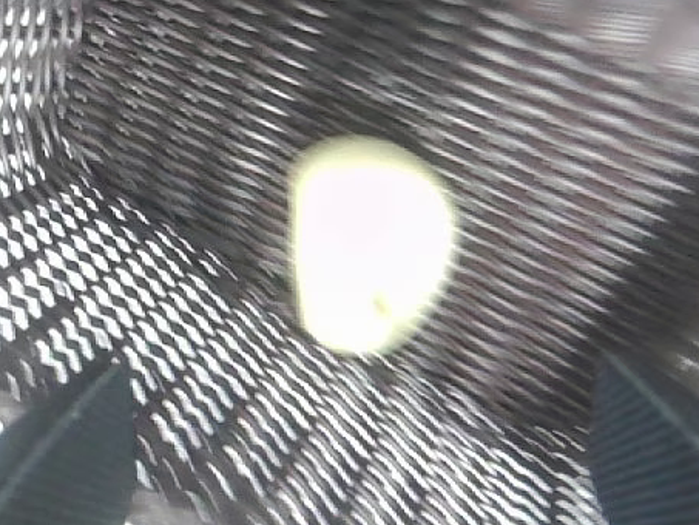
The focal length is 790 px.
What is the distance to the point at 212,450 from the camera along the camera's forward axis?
0.711 feet

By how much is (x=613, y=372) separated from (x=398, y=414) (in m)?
0.131

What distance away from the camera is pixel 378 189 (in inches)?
8.58

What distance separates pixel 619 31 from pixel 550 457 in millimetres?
121

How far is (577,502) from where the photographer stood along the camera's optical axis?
0.774 ft

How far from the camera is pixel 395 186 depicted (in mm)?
217

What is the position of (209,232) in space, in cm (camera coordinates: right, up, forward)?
(-4.2, 0.9, 23.6)

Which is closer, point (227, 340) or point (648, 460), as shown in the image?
point (648, 460)

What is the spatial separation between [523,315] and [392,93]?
7.2 cm

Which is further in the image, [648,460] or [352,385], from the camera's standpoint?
[352,385]

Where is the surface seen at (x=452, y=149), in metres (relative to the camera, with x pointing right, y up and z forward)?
(0.028, 0.031, 0.213)

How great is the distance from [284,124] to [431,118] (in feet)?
0.136

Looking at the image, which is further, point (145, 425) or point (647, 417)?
point (145, 425)

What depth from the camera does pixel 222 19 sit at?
215mm

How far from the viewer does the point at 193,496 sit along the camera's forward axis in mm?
201

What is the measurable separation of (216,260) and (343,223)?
0.141 ft

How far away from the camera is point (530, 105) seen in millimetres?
206

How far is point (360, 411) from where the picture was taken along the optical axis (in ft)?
0.787

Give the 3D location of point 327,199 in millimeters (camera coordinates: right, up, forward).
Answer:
(-6, 18, 221)

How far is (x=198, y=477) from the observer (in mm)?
207
